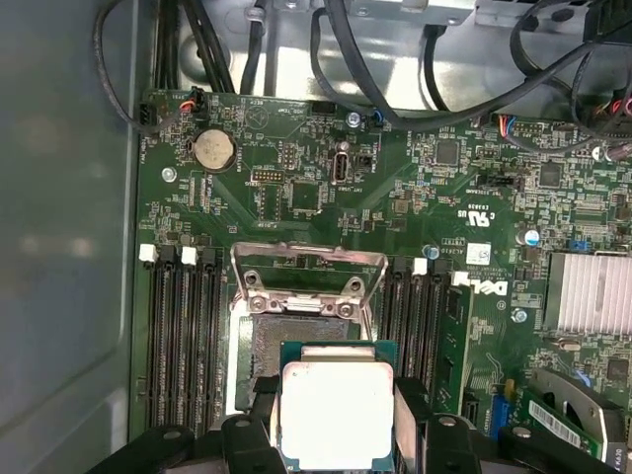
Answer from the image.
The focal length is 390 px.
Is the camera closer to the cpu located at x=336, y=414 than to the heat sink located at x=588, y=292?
Yes
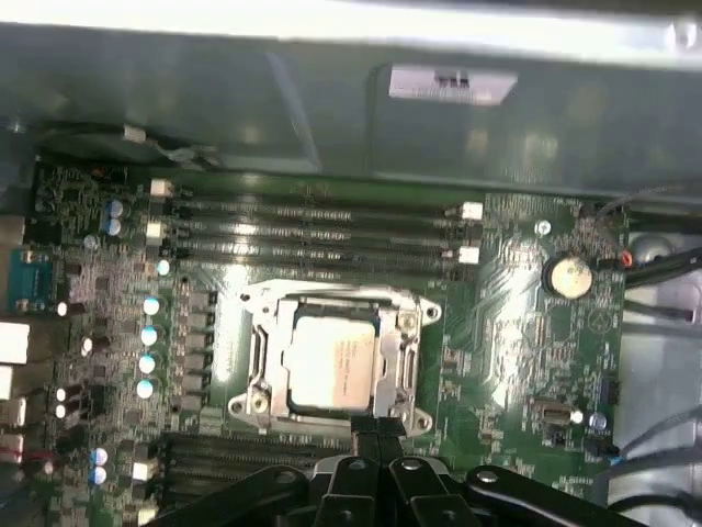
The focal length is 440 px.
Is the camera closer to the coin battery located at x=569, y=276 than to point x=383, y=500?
No
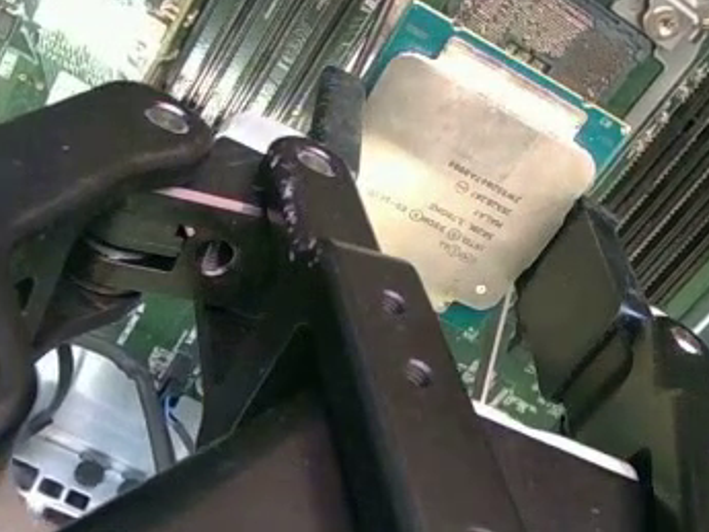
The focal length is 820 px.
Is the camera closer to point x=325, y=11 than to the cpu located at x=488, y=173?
No
